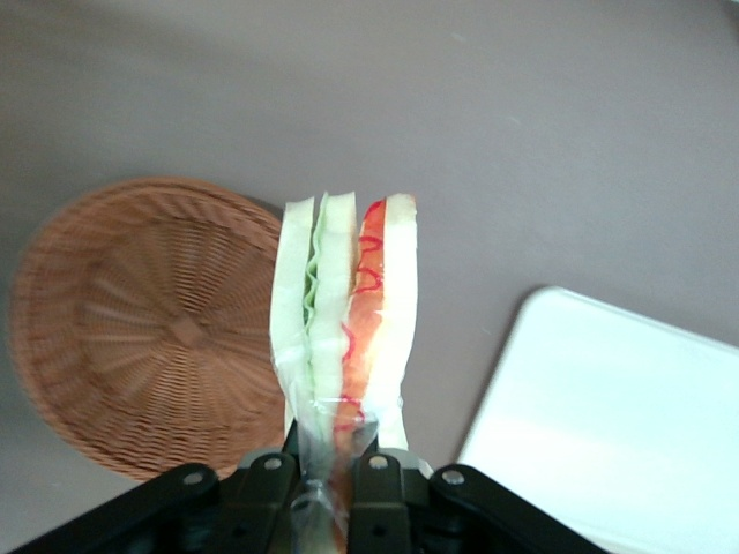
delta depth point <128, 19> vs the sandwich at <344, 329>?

That's about 0.275 metres.

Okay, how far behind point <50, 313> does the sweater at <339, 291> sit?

No sweater in view, so I can't say.

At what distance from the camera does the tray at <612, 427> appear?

Approximately 0.492 metres.

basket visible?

yep

